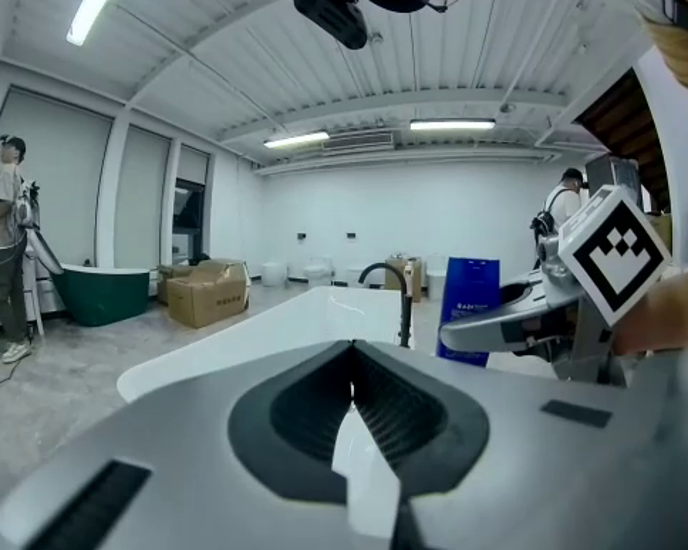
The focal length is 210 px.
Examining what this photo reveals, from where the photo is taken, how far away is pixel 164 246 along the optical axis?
9.026 feet

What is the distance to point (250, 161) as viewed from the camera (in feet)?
13.29

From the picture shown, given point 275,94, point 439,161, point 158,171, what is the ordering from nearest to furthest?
point 275,94 < point 158,171 < point 439,161

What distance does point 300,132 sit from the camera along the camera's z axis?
3.12m

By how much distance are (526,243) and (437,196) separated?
6.229ft

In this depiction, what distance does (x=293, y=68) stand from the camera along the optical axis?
167.5 cm

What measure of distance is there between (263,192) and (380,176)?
8.934 feet

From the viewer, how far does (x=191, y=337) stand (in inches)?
72.23

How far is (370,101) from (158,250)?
3826 millimetres

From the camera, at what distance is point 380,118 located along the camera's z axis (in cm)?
270.3

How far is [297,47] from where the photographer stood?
1.37 meters

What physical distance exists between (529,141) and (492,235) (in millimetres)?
1909

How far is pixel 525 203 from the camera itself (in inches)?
119.83

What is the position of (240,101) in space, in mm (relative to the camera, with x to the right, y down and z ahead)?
(-1458, -2335, 2190)

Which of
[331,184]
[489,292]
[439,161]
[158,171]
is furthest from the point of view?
[331,184]

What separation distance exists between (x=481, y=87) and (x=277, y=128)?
2.92m

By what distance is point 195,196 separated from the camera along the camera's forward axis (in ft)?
10.75

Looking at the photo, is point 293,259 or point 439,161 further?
point 293,259

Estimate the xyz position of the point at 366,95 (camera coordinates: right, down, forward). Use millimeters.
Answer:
(286, -2295, 2166)

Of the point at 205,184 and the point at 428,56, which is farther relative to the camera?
the point at 205,184

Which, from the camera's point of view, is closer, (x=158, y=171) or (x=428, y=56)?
(x=428, y=56)

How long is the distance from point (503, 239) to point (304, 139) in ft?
12.60

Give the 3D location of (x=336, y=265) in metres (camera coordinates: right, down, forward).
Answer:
(-0.157, -0.197, 4.313)
